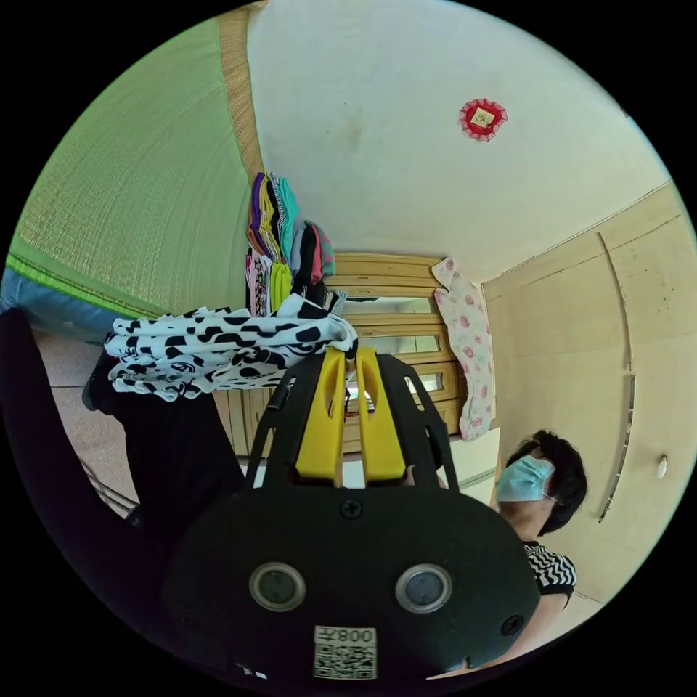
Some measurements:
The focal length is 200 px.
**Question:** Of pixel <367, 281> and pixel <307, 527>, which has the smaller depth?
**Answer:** pixel <307, 527>

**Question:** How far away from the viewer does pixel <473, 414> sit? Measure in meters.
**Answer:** about 1.6 meters

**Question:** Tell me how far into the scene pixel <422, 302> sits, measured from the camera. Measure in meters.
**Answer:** about 1.8 meters

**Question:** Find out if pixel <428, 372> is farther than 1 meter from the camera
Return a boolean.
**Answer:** true

